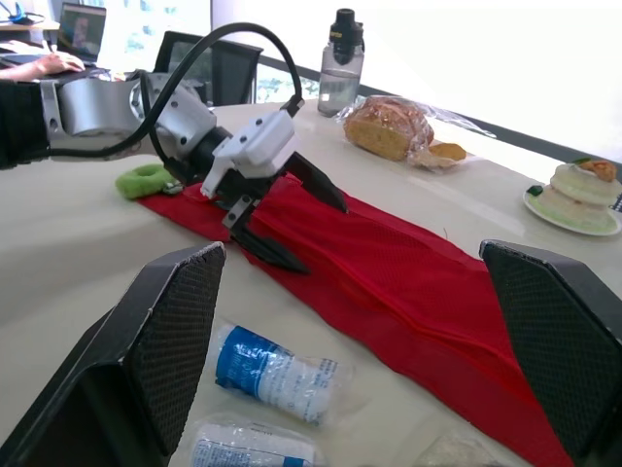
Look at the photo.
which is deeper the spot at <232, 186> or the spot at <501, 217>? the spot at <501, 217>
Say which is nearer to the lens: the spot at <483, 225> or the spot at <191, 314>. the spot at <191, 314>
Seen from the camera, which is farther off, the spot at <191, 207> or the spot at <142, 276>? the spot at <191, 207>
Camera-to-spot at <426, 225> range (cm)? 44.3 centimeters
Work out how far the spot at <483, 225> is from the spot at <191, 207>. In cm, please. 34.5 centimeters
